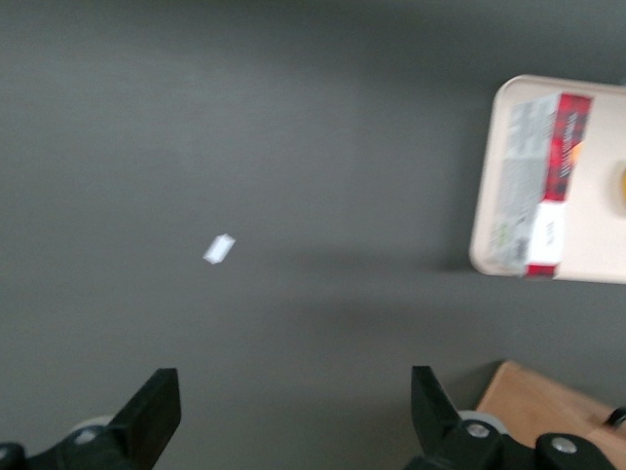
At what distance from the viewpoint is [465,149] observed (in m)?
0.54

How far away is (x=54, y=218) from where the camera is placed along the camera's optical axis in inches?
20.20

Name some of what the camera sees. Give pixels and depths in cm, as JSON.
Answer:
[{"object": "box", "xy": [540, 185], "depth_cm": 46.4}, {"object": "tray", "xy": [596, 252], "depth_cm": 57.3}]

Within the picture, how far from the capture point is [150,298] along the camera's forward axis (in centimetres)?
53.8

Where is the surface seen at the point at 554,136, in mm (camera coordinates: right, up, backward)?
(274, 112, -445)

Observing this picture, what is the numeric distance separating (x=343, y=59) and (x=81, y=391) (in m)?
0.57

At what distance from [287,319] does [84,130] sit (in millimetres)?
354

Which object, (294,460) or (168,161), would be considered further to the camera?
(294,460)

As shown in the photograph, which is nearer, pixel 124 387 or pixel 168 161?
pixel 168 161

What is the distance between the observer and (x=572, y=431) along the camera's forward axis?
0.43 metres

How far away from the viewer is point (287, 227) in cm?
53.5

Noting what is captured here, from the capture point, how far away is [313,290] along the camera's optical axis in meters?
0.55

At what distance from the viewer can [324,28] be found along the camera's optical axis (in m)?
0.50

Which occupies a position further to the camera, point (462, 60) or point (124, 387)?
point (124, 387)

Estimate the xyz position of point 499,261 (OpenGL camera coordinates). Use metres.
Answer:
(0.261, -0.037, -0.550)

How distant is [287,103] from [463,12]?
252mm

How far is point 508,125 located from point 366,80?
8.00 inches

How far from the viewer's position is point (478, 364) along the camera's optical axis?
0.59 meters
